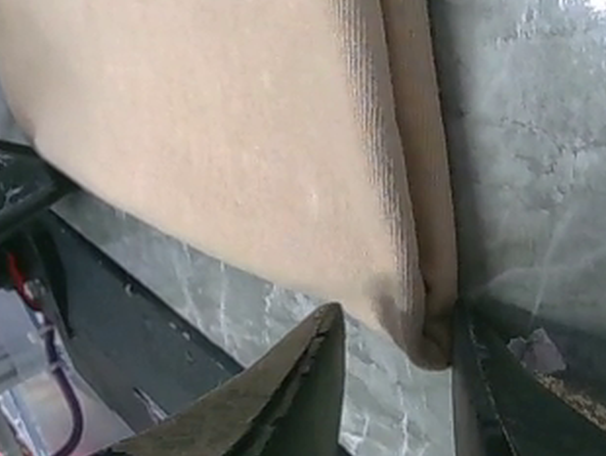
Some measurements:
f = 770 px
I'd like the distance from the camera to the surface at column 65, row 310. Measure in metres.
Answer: about 0.455 metres
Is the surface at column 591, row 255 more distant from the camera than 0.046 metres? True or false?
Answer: true
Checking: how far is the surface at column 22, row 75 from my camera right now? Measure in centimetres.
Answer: about 28.7 centimetres
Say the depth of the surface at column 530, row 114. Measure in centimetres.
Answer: about 11.2 centimetres
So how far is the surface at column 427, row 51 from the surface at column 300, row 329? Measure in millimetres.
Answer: about 50 millimetres
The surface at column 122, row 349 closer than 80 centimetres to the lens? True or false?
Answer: true
